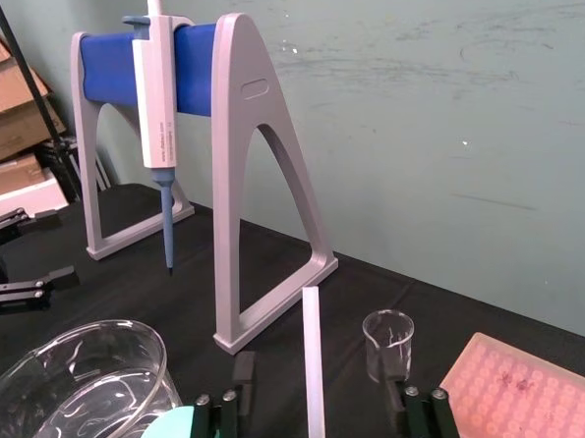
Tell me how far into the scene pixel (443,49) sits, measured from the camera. Depth: 54.3cm.
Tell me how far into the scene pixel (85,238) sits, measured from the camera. Depth: 59.5cm.
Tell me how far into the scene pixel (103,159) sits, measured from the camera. Depth: 161.8cm.
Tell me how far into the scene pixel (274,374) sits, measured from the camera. Depth: 33.4cm.
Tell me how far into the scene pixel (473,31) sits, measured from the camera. Depth: 50.8cm.
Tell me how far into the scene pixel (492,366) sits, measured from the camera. Depth: 25.2cm.
